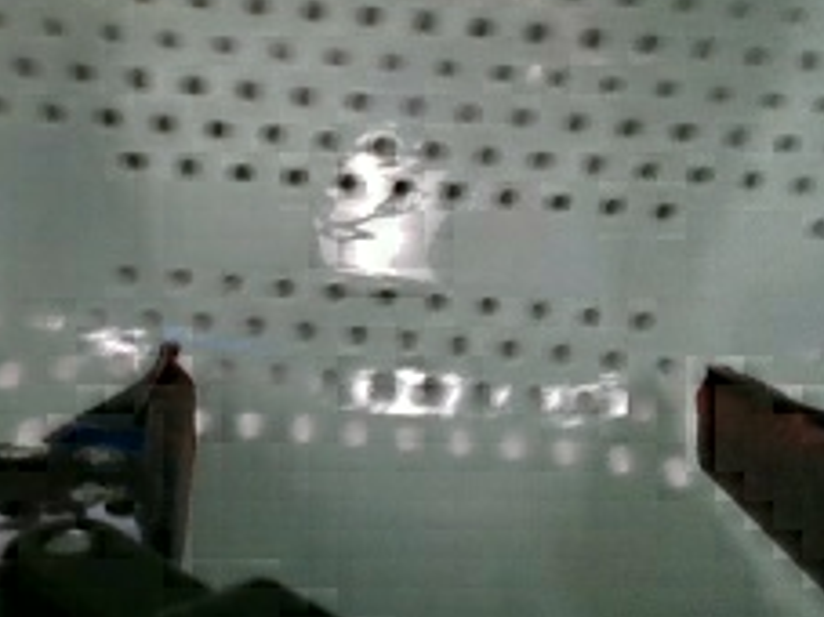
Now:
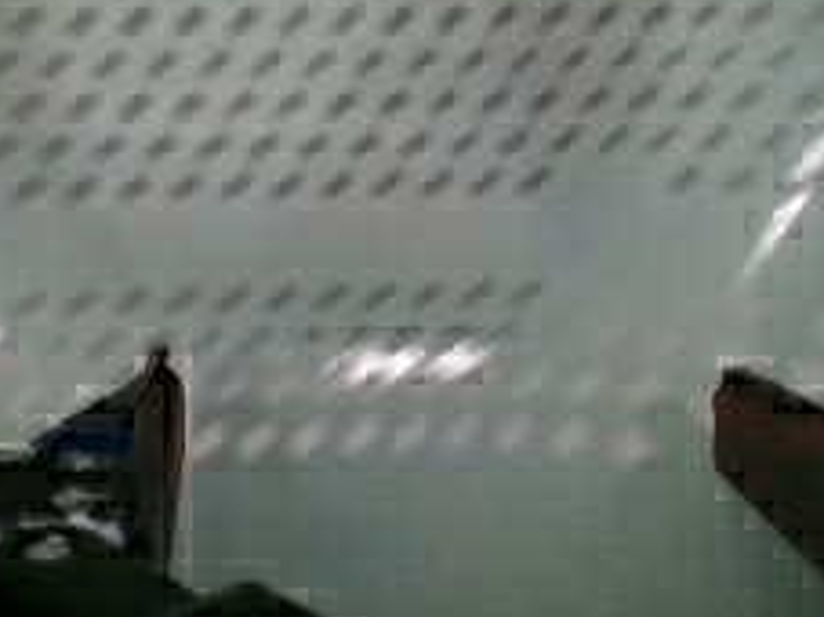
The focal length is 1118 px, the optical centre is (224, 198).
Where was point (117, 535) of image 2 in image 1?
on the gripper
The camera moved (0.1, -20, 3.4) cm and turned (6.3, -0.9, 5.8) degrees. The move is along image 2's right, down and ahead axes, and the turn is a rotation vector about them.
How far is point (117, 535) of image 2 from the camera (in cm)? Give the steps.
In image 1: it moves with the camera, so can't triangulate
Depth ≈ 10.9 cm
